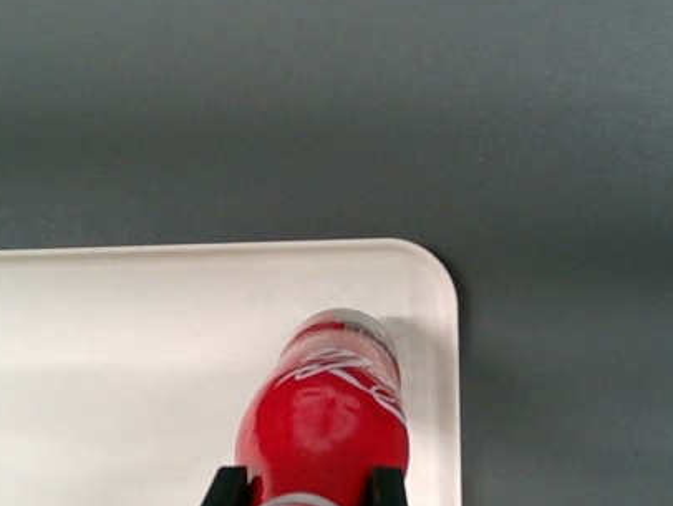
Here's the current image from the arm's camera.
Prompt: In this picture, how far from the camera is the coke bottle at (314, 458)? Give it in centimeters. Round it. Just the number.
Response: 15

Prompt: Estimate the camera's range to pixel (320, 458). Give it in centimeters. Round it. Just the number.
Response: 15

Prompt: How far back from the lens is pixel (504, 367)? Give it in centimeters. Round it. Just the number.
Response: 33

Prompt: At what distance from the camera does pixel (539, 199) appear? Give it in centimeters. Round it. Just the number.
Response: 33

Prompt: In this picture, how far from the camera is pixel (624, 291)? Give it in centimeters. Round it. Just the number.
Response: 32

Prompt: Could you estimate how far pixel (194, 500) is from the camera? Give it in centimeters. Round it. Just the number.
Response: 34

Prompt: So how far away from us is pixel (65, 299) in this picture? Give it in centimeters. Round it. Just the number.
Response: 35

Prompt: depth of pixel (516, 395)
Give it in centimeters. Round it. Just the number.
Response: 33

